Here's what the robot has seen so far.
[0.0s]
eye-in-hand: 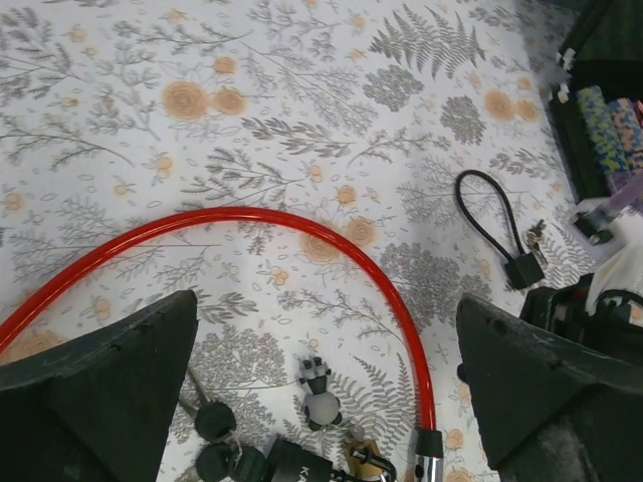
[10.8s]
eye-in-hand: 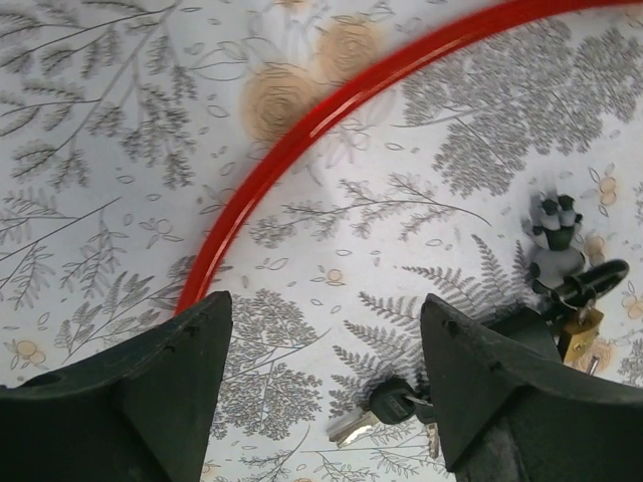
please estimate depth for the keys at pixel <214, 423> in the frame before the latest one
Around 33.3 centimeters
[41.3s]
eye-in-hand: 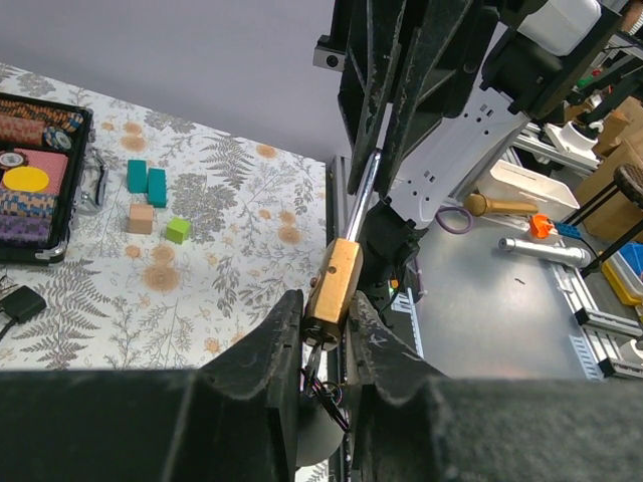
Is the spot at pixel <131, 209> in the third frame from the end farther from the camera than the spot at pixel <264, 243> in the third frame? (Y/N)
N
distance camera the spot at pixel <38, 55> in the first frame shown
Around 37.6 centimeters
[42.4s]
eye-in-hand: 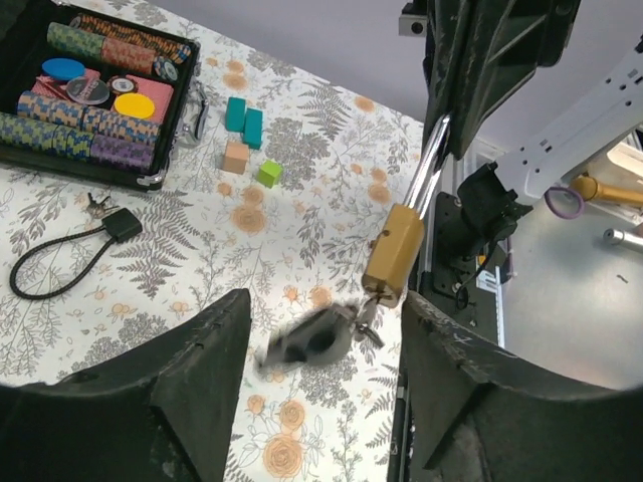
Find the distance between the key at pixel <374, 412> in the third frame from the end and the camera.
Around 26.5 centimeters
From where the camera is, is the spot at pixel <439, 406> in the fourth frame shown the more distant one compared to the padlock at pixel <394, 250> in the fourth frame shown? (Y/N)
N
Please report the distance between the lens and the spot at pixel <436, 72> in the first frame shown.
Around 50.0 centimeters
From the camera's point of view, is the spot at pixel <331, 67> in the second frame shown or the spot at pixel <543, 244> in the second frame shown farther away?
The spot at pixel <543, 244> in the second frame shown
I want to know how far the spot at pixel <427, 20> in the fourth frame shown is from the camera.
Around 20.7 centimeters
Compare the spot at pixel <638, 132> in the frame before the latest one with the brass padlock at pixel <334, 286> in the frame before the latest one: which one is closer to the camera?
The brass padlock at pixel <334, 286> in the frame before the latest one
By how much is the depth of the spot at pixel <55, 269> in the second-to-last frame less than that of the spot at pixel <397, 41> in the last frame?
23.5 centimeters
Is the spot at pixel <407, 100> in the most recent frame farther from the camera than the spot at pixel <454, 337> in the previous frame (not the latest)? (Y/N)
Y
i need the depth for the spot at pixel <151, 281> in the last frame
Around 48.6 centimeters
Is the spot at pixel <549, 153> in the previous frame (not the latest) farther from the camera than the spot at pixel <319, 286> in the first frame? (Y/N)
Y
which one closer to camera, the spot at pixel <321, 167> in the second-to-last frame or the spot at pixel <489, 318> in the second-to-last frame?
The spot at pixel <489, 318> in the second-to-last frame
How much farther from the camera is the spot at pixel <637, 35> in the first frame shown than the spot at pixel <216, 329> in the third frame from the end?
38.4 centimeters
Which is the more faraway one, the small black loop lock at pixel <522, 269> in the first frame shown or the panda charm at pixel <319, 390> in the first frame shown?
The small black loop lock
